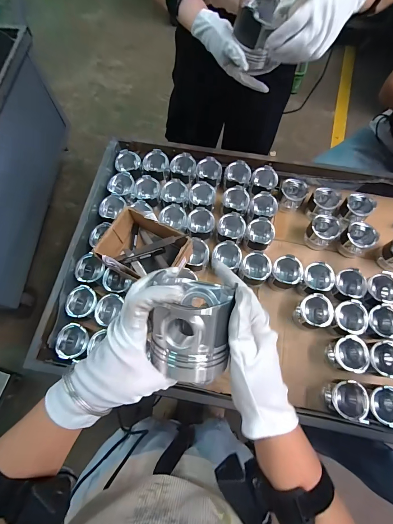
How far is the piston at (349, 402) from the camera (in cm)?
67.9
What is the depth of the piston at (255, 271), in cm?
79.9
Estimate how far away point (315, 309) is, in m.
0.71
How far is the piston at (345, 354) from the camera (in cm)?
71.3
